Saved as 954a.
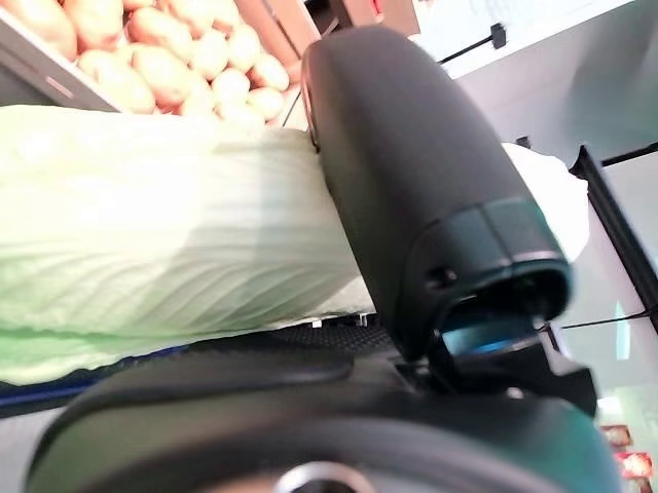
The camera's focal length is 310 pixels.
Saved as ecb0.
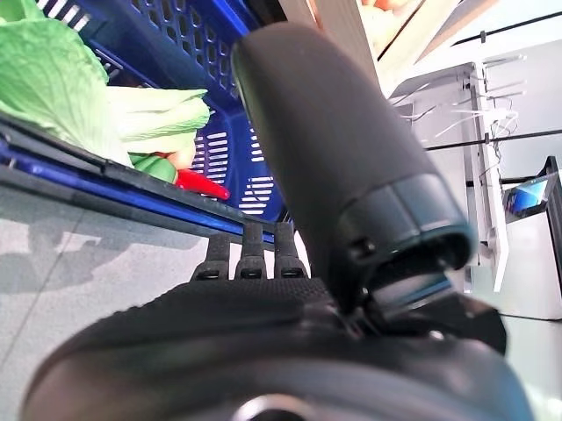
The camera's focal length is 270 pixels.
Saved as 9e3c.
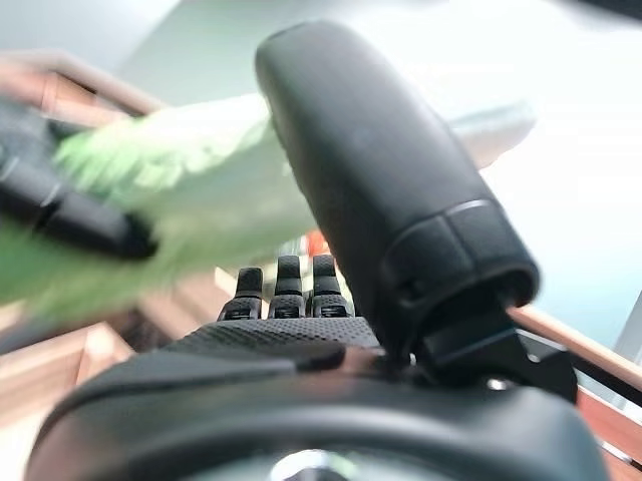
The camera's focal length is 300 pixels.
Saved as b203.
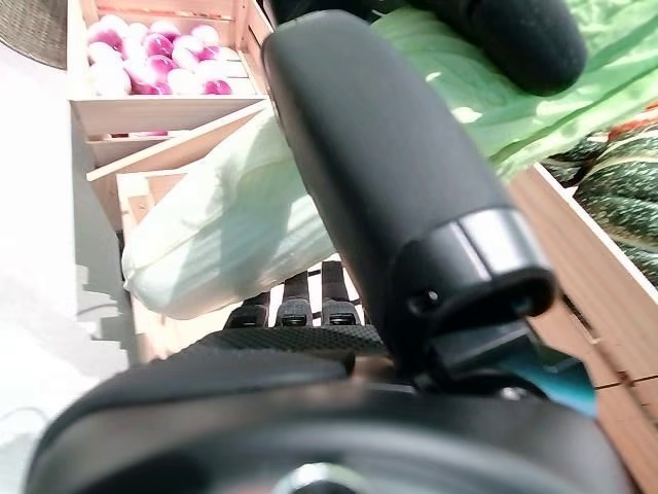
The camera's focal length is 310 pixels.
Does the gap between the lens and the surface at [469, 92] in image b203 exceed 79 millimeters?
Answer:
yes
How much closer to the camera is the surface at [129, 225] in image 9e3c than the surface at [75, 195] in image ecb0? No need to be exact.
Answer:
76 millimeters
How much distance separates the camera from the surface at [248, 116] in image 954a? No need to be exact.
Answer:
roughly 545 millimeters
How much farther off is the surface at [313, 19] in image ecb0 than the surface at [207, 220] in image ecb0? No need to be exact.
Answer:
roughly 50 millimeters
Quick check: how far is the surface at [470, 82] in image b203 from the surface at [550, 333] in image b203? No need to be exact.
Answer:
roughly 339 millimeters
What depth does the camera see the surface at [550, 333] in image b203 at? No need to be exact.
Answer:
roughly 339 millimeters
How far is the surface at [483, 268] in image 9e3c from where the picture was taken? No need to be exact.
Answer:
roughly 53 millimeters
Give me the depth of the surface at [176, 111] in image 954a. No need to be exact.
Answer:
roughly 455 millimeters
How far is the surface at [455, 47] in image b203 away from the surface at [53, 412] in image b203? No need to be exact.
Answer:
roughly 826 millimeters
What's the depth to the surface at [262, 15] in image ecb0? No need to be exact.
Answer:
roughly 390 millimeters
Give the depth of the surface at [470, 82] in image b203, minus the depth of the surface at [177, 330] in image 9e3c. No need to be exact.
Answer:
-327 millimeters
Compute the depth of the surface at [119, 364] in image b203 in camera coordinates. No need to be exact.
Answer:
roughly 689 millimeters
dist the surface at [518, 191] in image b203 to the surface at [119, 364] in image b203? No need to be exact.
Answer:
roughly 821 millimeters
